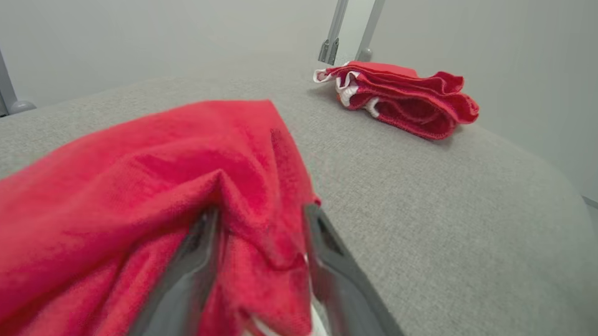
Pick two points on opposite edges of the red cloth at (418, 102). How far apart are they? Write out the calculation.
Actual size ≈ 14.1 cm
Edge pixels: (338, 92), (478, 110)
Size in pixels = √((478 − 338)² + (110 − 92)²) = 141 px
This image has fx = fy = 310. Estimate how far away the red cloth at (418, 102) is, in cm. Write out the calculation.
Depth = focal length × actual size ÷ size in pixels = 310 × 14.1 ÷ 141 = 31.0 cm
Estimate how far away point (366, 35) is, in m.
0.992
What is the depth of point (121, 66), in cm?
58.9
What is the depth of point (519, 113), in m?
0.774
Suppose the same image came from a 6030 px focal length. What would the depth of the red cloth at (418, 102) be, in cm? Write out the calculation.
Depth = focal length × actual size ÷ size in pixels = 6030 × 14.1 ÷ 141 = 603.0 cm
